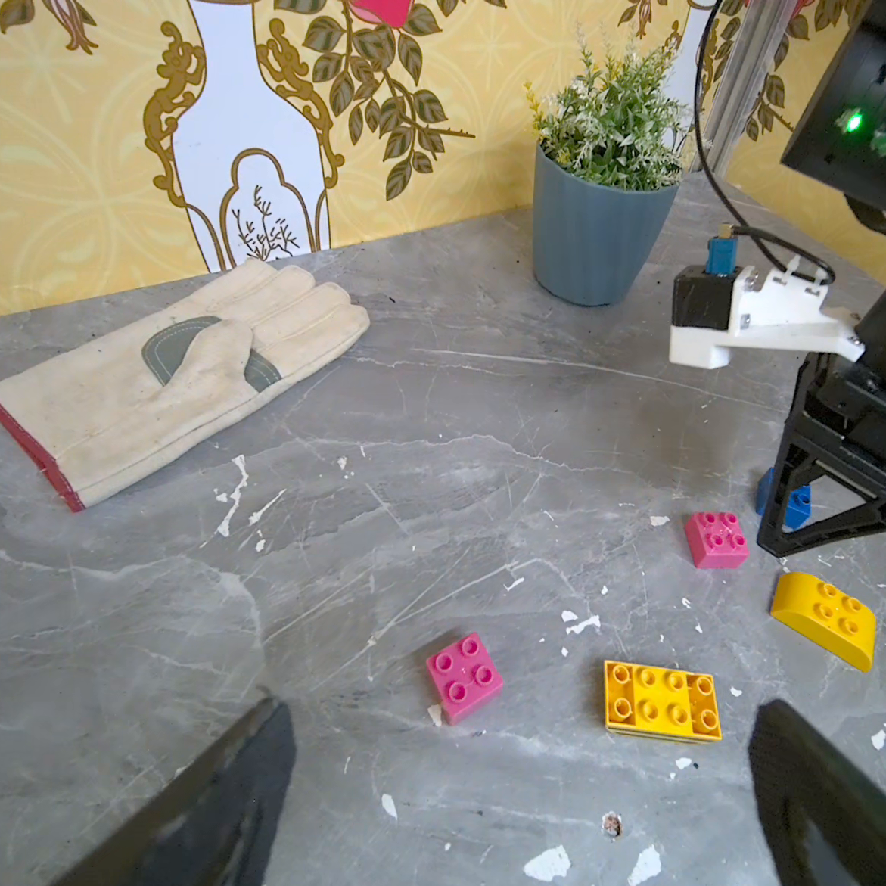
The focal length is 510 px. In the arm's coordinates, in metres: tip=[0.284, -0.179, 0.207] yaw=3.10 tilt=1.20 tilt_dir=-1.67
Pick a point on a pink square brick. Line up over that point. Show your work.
Pink square brick: at (461, 666)
Going straight down, the gripper lands at: (458, 845)
Error right in the picture: about -0.005 m
Error up in the picture: about 0.071 m
Picture right, in the arm's axes = (cos(yaw), sin(yaw)) = (cos(3.10), sin(3.10)) = (-0.999, 0.042)
Picture up, in the arm's axes = (-sin(yaw), cos(yaw)) = (-0.042, -0.999)
Move = error right * picture right + error up * picture up = -0.005 * (-0.999, 0.042) + 0.071 * (-0.042, -0.999) = (0.002, -0.071) m
Goal = tip + move = (0.284, -0.179) + (0.002, -0.071) = (0.286, -0.250) m
Length of the move = sqrt(0.002^2 + (-0.071)^2) = 0.071 m
Lined up before moving (within 0.02 m)? 0.071 >= 0.02, so no
